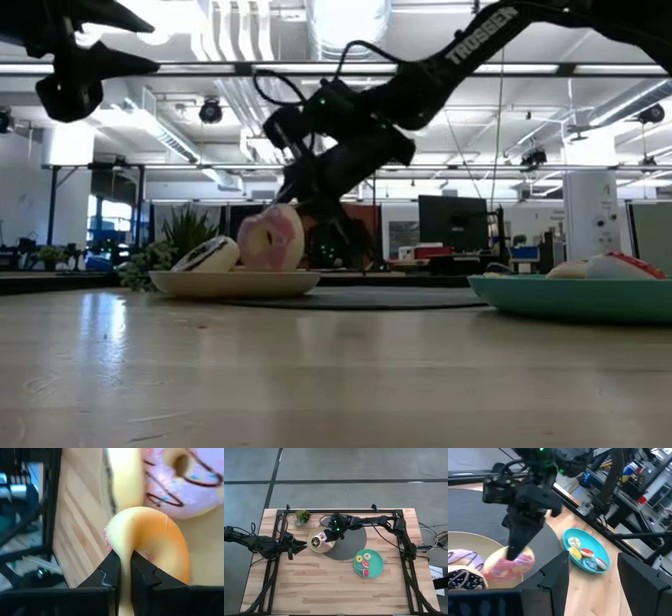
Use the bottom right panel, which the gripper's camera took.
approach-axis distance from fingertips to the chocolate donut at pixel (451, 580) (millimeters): 80
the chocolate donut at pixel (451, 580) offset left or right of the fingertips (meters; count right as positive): -0.19
